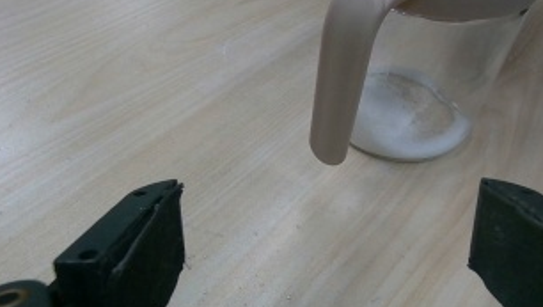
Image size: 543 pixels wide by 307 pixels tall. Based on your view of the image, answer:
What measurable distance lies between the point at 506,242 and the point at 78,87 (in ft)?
0.749

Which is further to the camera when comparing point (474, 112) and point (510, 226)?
point (474, 112)

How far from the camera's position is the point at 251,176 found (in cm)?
18.4

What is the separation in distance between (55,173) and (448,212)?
183mm

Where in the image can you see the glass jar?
(417, 84)

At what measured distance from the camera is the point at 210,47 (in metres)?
0.258

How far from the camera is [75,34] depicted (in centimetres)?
26.8

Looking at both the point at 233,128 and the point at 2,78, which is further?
the point at 2,78

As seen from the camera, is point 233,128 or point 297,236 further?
point 233,128

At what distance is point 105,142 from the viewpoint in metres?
0.200

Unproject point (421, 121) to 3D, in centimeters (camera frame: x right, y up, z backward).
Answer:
(6.8, 1.4, -17.2)

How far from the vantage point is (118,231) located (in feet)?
0.235

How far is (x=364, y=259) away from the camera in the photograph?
154 mm

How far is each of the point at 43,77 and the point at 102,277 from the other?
0.214 metres

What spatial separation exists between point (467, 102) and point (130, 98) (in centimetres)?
17.6

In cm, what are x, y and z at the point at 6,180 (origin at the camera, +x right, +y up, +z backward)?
(-12.2, -1.3, -18.5)

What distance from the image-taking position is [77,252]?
0.065 m

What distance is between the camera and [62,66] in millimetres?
245
